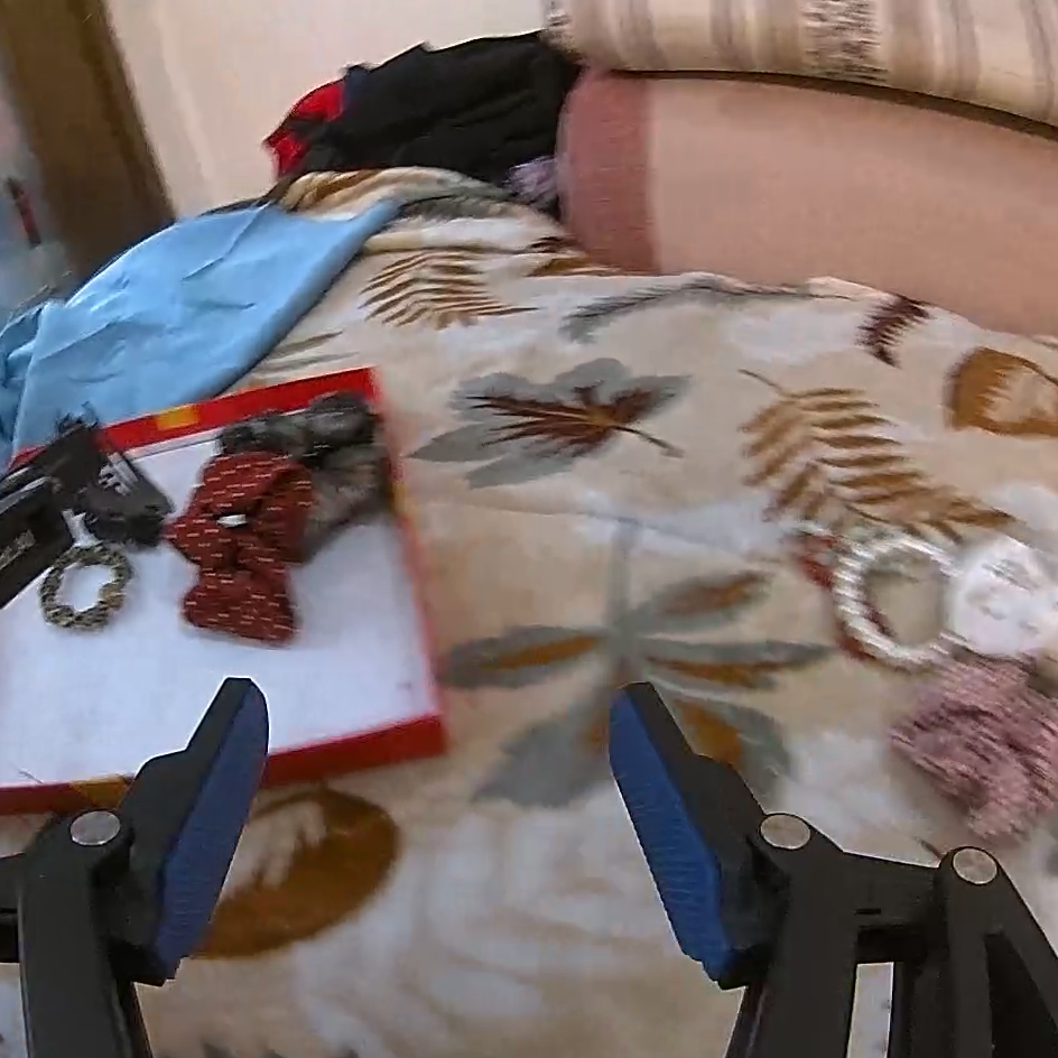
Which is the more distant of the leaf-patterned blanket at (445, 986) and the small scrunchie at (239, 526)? the small scrunchie
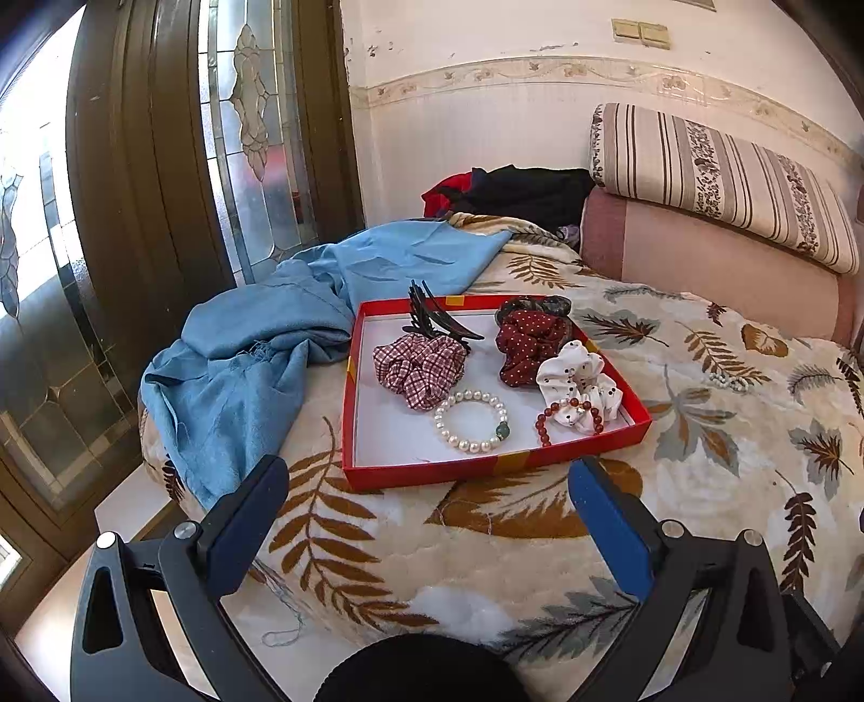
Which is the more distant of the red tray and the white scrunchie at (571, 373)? the white scrunchie
